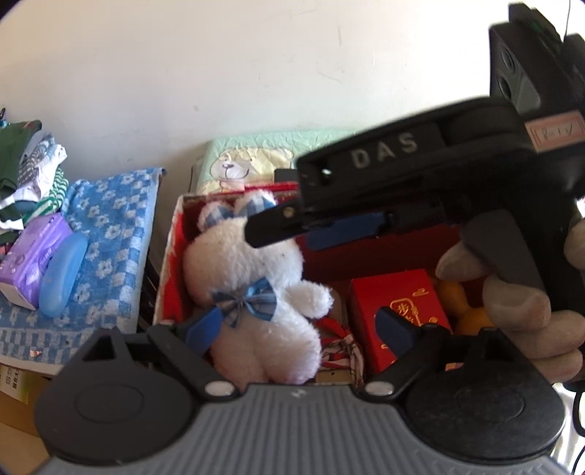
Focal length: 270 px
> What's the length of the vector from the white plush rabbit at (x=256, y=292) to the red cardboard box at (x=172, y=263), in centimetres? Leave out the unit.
5.4
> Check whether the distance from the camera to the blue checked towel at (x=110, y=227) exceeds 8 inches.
Yep.
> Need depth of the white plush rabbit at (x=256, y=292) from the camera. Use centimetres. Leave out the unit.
15.9
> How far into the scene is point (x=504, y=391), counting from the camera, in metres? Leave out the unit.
0.047
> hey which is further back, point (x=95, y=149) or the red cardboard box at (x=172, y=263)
point (x=95, y=149)
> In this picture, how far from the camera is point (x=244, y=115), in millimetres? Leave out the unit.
519
